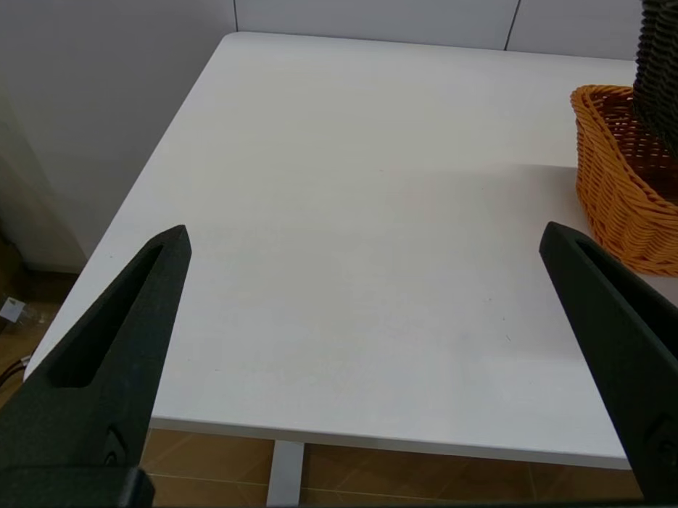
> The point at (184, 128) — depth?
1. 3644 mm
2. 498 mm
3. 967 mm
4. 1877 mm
2
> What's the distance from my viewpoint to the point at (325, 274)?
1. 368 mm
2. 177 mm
1
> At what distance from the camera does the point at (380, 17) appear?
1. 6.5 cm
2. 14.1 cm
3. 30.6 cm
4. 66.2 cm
4
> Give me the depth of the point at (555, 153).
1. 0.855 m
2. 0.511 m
2
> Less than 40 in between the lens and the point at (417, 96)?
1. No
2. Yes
2
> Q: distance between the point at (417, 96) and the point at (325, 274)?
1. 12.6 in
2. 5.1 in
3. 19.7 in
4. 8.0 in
1
